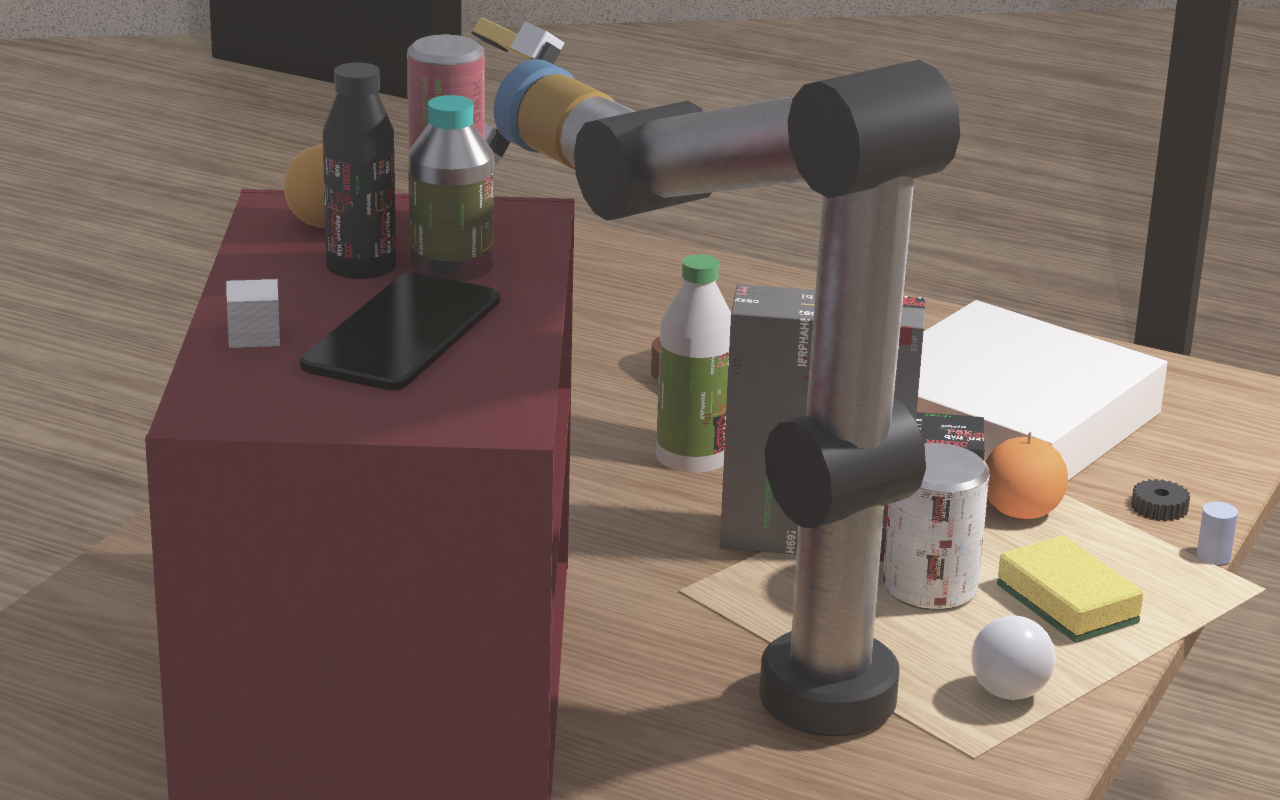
What is the Euclidean distance between the box at (1037, 382) and the block at (253, 313)? Use m. Roughly is fine. -> 0.8 m
Which would the camera see as farther away: the surface at (931, 8) or the box at (1037, 382)? -> the surface at (931, 8)
I'd like to know the distance between the phone at (400, 331) and the cylinder at (1217, 533). Use m. Roughly is fine. -> 0.7 m
Measure the surface at (113, 385) to the surface at (324, 629), straight line. Use m. Roughly is fine. -> 2.3 m
How distant is the surface at (974, 657) from the surface at (144, 425)? Use m. Roughly is fine. -> 2.1 m
What's the length of the vector from the surface at (218, 397) to the surface at (555, 661)? Use m. Roughly is fine. -> 0.4 m
What depth would a depth sensor at the camera report for the cylinder at (1217, 533)? Use m. Roughly is fine. -> 2.1 m
The phone at (400, 331) is how far from the camera? Use m. Roughly is fine. -> 1.7 m
